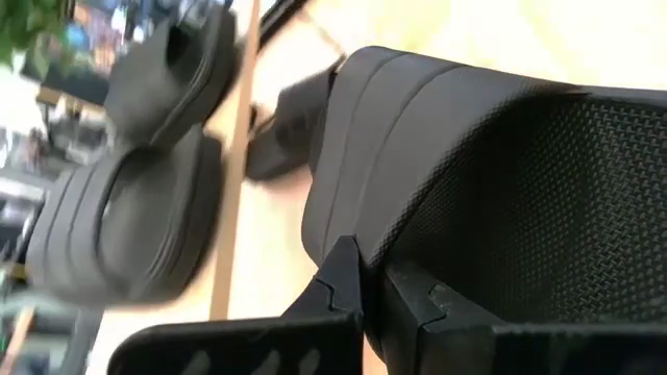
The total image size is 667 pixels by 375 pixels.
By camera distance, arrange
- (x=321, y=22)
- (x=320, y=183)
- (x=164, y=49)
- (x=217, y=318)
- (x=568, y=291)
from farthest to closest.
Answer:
1. (x=321, y=22)
2. (x=164, y=49)
3. (x=217, y=318)
4. (x=320, y=183)
5. (x=568, y=291)

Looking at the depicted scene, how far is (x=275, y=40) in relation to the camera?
0.672 m

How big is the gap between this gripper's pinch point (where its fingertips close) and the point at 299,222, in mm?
285

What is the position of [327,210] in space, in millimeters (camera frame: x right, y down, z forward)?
(-3, 8, 136)

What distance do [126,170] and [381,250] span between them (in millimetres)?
195

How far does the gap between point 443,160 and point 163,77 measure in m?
0.263

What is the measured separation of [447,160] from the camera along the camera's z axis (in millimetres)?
81

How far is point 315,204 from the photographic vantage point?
152mm

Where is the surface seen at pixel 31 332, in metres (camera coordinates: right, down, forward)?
(-1.990, 0.925, 2.186)

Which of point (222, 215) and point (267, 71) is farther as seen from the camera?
point (267, 71)

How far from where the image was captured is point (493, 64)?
11.17 inches

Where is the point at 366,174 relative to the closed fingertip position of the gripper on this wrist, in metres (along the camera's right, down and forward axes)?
(0.000, -0.025, 0.002)

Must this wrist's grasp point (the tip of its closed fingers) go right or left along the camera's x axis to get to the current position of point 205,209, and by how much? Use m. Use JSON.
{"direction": "left", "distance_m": 0.083}

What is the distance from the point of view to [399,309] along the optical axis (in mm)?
71

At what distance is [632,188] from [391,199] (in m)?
0.067

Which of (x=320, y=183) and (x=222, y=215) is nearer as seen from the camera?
(x=320, y=183)

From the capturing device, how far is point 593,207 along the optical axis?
0.101 meters

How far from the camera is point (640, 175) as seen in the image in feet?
0.296

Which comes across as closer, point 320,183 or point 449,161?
point 449,161

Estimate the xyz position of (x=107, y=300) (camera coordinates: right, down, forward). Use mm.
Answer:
(-144, 69, 210)

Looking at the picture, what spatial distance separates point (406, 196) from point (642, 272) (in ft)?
0.238

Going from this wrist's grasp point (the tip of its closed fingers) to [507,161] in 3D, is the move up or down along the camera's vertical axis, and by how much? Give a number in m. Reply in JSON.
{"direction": "up", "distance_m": 0.028}

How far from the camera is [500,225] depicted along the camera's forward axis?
0.385 feet

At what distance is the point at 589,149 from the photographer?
0.095 metres

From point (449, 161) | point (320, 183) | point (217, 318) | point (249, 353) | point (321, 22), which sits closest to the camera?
point (249, 353)

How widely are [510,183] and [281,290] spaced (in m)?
0.301

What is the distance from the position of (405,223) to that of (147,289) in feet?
0.577
